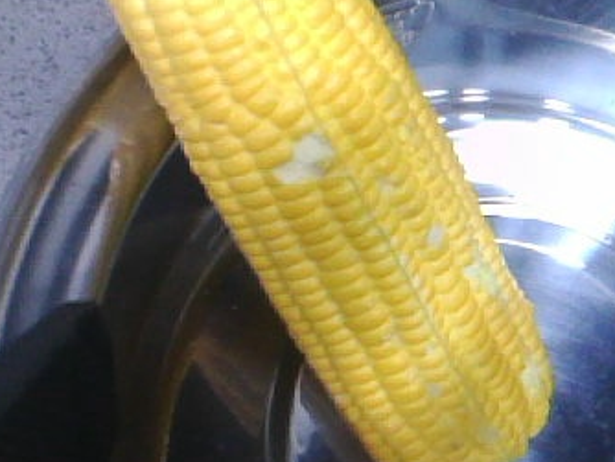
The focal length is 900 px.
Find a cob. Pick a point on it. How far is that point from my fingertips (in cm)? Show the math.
Where the fingertips would meet: pixel (402, 347), depth ≈ 12.0 cm
Cob: pixel (319, 151), depth ≈ 16.9 cm
Ahead = object depth - fingertip depth = 16.9 - 12.0 = 4.9 cm
Right of the fingertips ≈ -1.5 cm
Down from the fingertips ≈ -2.4 cm
Distance = √(ahead² + right² + down²) = √(4.9² + (-1.5)² + (-2.4)²) = 5.7 cm
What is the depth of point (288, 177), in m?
0.169
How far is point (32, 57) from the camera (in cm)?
33.2
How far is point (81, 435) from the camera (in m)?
0.107
